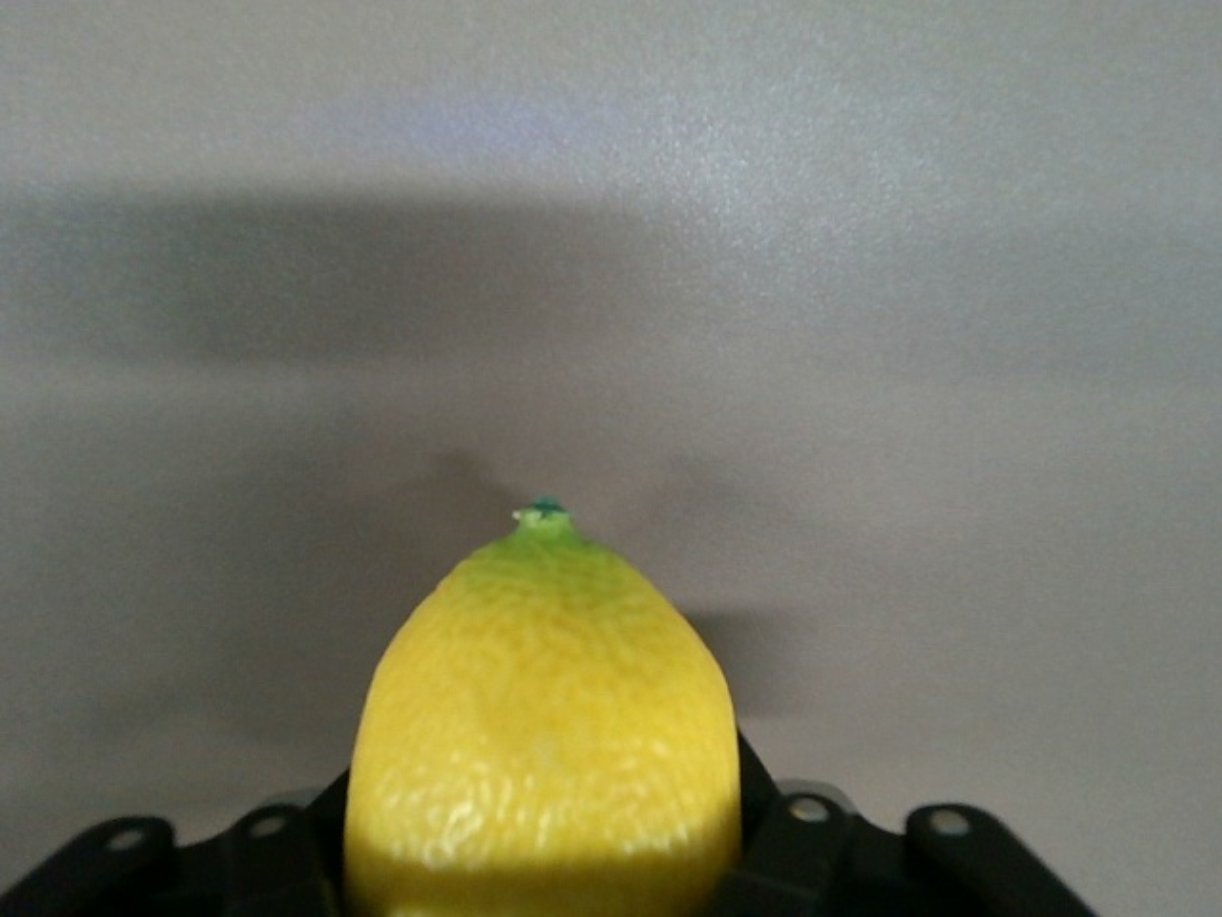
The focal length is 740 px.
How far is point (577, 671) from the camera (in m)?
0.101
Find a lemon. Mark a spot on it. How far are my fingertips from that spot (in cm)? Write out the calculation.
Where the fingertips would meet: at (567, 730), depth ≈ 16.4 cm
Lemon: at (545, 755), depth ≈ 9.5 cm
Forward = object depth − fingertip depth = 9.5 − 16.4 = -6.9 cm
Right of the fingertips ≈ 0.2 cm
Down from the fingertips ≈ -2.2 cm
Total distance = √(forward² + right² + down²) = √((-6.9)² + 0.2² + (-2.2)²) = 7.2 cm
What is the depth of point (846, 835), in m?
0.105
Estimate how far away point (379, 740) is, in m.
0.104
